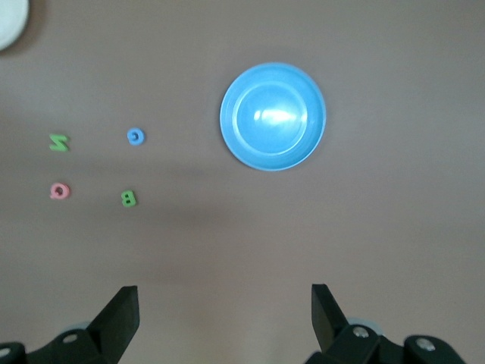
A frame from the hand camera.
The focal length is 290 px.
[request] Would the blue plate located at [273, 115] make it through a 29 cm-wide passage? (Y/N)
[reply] Y
